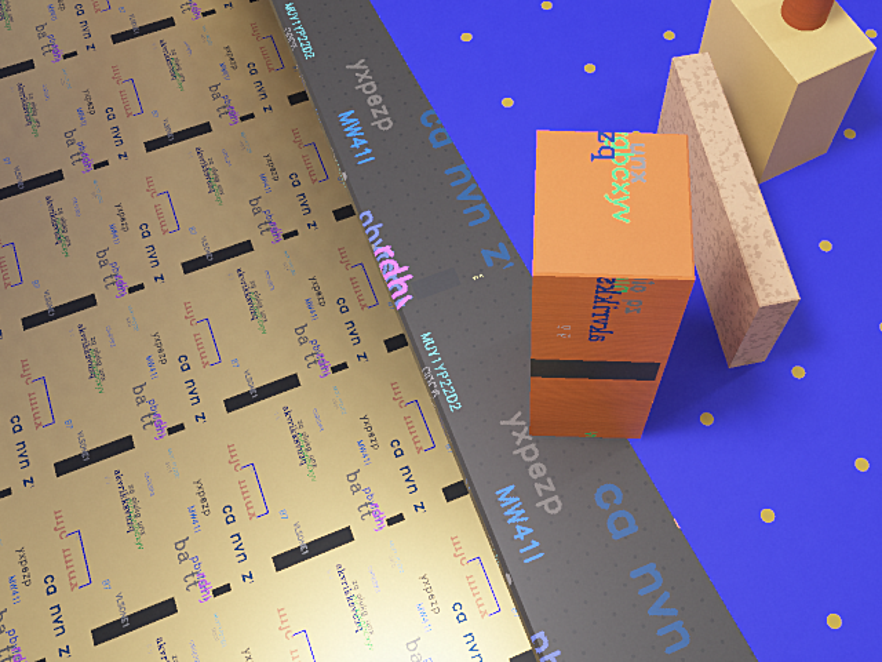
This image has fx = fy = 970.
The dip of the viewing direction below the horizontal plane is 65 deg.
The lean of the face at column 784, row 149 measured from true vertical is 0 deg.
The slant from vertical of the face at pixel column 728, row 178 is 90 deg.
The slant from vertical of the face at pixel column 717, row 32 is 0 deg.
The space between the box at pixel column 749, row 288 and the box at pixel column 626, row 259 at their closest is 3.6 centimetres.
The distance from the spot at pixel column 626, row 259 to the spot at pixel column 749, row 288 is 11.7 centimetres.
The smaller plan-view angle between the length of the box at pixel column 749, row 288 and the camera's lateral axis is 80 deg.
